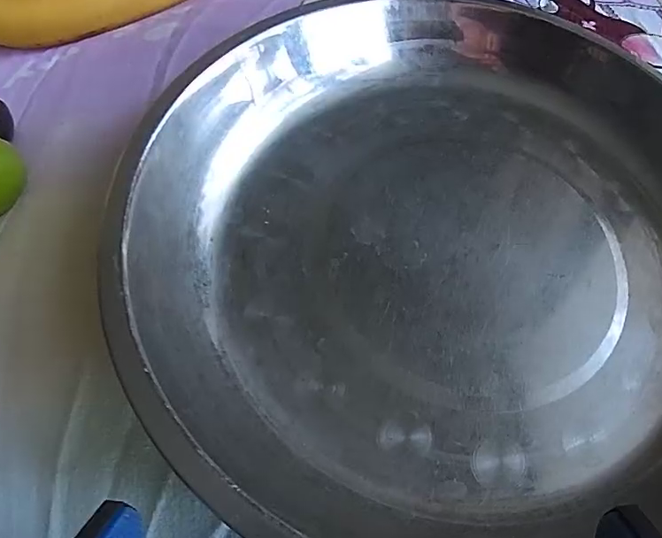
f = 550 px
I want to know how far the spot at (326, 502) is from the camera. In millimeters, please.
Around 134 mm.
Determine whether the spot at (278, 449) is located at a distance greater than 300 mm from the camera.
No
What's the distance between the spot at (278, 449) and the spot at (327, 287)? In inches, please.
I get 2.2 in.
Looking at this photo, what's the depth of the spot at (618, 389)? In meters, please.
0.154 m or so.
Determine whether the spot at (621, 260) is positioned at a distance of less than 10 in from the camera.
Yes
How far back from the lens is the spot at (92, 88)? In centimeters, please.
23.3 cm or so.
